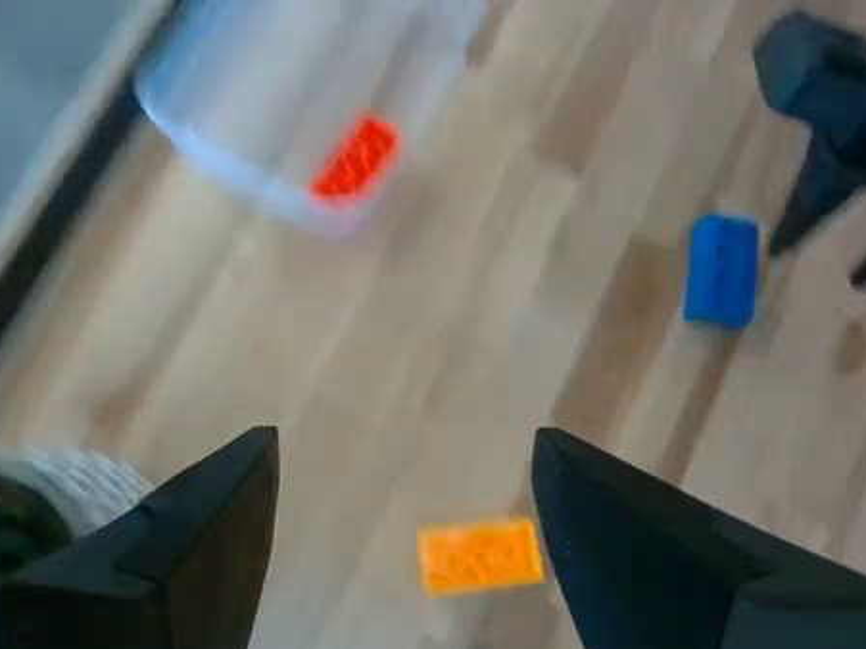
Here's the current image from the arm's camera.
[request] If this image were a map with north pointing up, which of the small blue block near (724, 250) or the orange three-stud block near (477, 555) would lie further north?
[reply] the small blue block
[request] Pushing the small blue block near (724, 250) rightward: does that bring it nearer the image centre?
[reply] no
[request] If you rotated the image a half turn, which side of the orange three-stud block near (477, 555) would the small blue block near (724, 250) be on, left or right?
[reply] left
